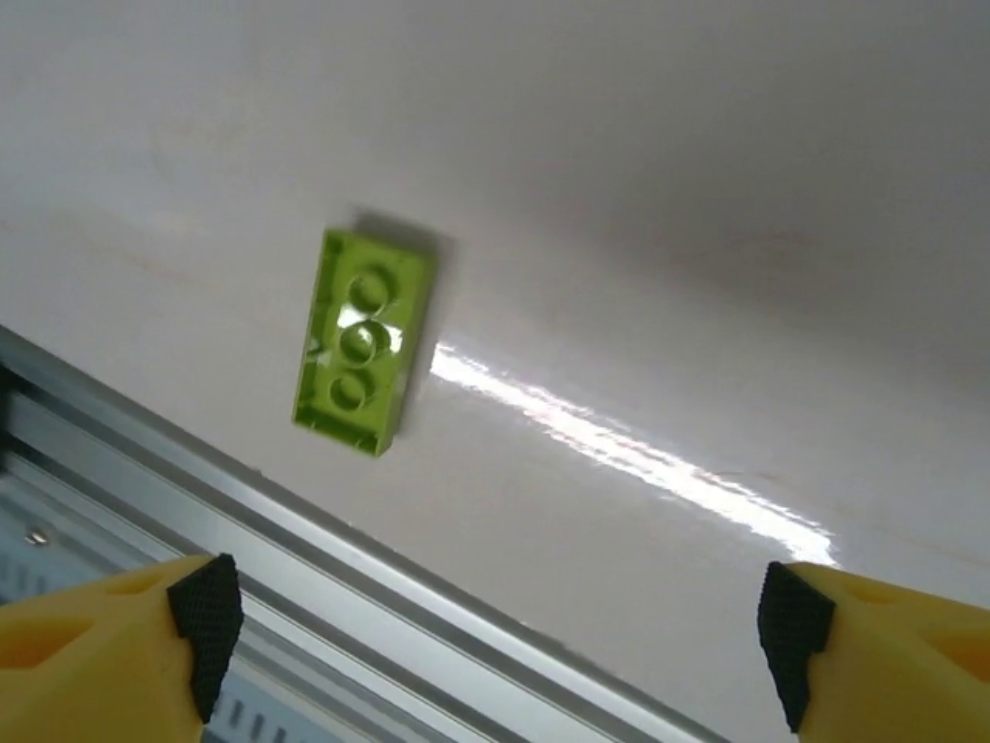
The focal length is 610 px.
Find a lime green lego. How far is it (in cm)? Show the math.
Location: (373, 285)
Edge pixels: (308, 332), (413, 354)
Apparent size = sqrt((413 - 308)^2 + (354 - 332)^2) = 107 px
True size ≈ 3.2 cm
Depth = focal length * true size / apparent size = 610 * 3.2 / 107 = 18.2 cm
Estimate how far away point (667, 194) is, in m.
0.15
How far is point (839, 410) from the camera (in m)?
0.16
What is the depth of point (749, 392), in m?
0.16
